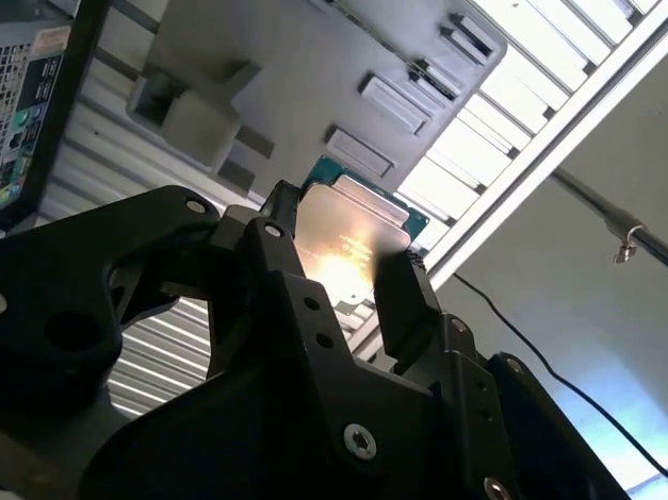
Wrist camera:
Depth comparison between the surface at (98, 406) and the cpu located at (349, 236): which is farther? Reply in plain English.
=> In terms of distance to the camera, between the surface at (98, 406) and the cpu located at (349, 236) the larger belongs to the cpu located at (349, 236).
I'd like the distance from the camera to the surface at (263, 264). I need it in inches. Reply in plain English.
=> The distance between the lens and the surface at (263, 264) is 3.7 inches.
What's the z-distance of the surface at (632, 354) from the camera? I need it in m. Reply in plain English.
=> The distance between the lens and the surface at (632, 354) is 1.673 meters.
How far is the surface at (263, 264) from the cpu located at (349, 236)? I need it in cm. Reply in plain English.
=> The distance from the surface at (263, 264) to the cpu located at (349, 236) is 5.6 centimeters.
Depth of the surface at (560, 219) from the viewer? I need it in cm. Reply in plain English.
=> Seen from the camera, the surface at (560, 219) lies at a depth of 133.4 centimeters.
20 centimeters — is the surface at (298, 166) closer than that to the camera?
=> no
